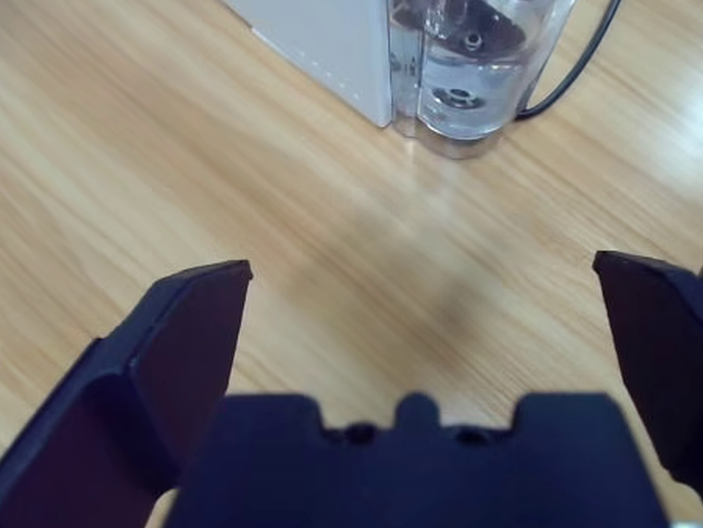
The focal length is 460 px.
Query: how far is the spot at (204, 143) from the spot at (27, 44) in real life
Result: The distance is about 15.6 cm.
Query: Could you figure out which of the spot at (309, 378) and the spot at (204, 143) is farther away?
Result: My answer is the spot at (204, 143).
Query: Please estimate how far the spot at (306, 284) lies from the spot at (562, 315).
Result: Straight line: 16.5 cm.
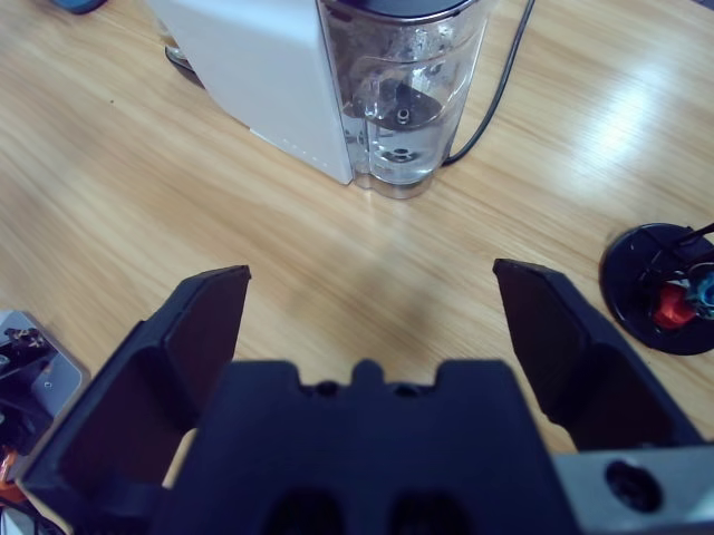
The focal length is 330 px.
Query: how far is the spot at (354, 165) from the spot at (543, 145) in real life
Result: The distance is about 18.4 cm.
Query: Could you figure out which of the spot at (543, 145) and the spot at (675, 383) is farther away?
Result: My answer is the spot at (543, 145).
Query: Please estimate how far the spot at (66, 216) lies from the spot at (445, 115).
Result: Straight line: 37.4 cm.
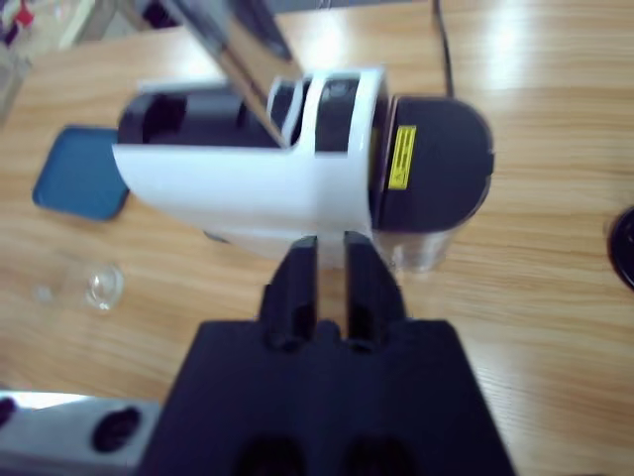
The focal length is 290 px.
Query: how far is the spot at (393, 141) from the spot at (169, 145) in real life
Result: The distance is about 15.4 cm.
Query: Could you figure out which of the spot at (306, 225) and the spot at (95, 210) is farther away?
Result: My answer is the spot at (95, 210).
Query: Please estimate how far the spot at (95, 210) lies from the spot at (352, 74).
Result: Straight line: 53.1 cm.
